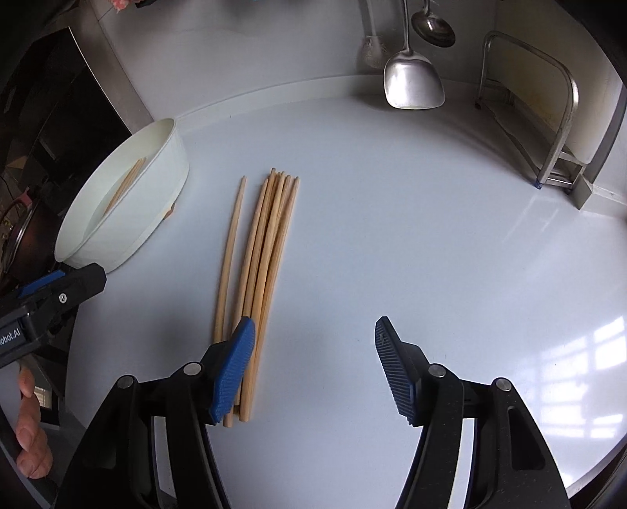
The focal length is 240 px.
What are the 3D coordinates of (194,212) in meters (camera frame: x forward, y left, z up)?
(0.265, 0.148, 0.067)

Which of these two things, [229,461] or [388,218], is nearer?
[229,461]

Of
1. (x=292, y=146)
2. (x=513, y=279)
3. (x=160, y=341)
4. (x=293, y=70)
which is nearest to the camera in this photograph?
(x=513, y=279)

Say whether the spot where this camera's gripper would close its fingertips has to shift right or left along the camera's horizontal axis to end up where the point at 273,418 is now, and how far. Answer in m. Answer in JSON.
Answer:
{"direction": "left", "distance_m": 0.031}

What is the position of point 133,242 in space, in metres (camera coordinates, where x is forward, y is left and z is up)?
(0.234, 0.223, 0.030)

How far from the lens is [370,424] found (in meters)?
0.135

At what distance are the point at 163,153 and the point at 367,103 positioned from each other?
312 millimetres

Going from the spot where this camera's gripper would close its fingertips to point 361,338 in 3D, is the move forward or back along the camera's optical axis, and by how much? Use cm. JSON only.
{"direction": "forward", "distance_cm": 3.6}

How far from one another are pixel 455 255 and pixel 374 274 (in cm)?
7.4

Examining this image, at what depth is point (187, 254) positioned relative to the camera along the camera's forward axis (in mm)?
234

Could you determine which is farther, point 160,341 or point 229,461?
point 160,341

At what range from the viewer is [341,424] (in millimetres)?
138

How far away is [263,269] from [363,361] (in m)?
0.109

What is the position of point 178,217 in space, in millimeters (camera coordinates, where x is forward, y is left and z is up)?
(268, 174, 64)

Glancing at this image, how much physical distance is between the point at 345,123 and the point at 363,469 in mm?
386

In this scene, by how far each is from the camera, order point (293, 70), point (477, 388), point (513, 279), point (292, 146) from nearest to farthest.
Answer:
point (477, 388), point (513, 279), point (292, 146), point (293, 70)

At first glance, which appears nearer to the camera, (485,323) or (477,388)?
(477,388)

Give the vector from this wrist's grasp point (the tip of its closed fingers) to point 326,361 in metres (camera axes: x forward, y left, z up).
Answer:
(0.033, -0.007, -0.030)

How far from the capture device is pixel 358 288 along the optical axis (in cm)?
18.3

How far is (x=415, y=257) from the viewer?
185 millimetres

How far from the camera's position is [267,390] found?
0.158 m

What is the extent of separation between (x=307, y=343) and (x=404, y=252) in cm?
10.6

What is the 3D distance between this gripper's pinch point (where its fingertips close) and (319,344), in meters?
0.044

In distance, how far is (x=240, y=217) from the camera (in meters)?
0.242

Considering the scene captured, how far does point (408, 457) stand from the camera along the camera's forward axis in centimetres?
11.6

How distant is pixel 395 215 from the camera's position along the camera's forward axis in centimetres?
20.8

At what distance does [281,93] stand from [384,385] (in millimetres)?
459
